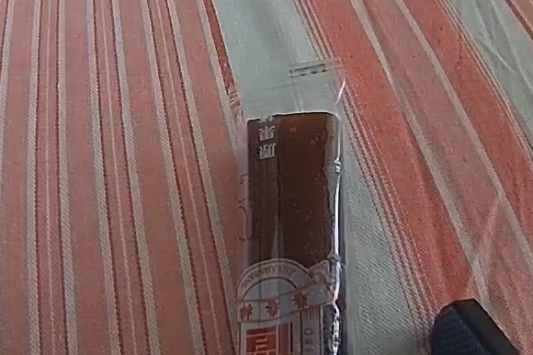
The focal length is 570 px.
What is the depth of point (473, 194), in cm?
13.0
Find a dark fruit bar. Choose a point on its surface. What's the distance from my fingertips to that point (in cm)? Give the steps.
Where the fingertips would meet: at (186, 291), depth ≈ 13.1 cm
Dark fruit bar: at (289, 292), depth ≈ 10.2 cm
Forward = object depth - fingertip depth = 10.2 - 13.1 = -2.9 cm
Right of the fingertips ≈ 1.9 cm
Down from the fingertips ≈ -0.7 cm
Total distance = √(forward² + right² + down²) = √((-2.9)² + 1.9² + (-0.7)²) = 3.5 cm
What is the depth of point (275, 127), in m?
0.124
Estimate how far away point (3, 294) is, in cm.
11.6
